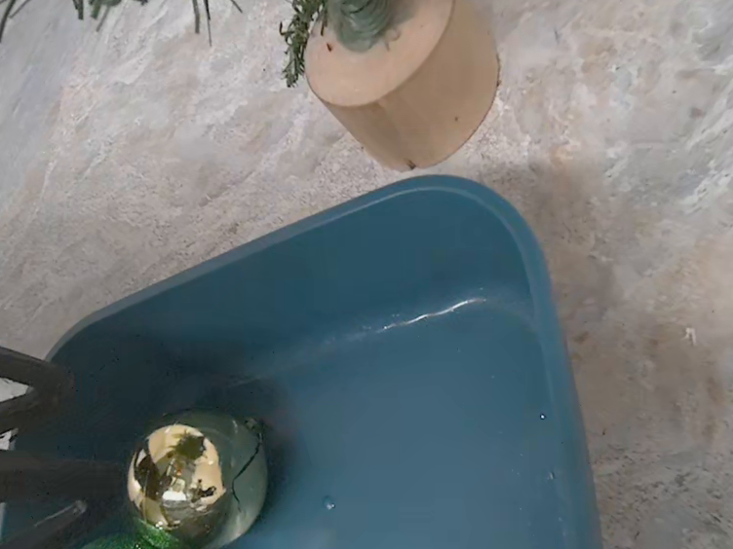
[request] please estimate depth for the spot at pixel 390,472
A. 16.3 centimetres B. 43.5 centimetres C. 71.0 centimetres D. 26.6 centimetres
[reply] D
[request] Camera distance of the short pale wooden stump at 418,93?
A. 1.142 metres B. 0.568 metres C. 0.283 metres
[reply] C
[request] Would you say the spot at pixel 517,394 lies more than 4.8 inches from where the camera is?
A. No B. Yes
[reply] B
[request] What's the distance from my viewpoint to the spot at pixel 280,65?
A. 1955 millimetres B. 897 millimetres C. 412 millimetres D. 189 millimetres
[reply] C
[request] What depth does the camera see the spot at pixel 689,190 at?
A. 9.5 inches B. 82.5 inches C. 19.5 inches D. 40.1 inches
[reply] A
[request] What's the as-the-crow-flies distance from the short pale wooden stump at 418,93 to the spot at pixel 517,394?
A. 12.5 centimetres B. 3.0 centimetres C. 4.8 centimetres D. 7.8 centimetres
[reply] A
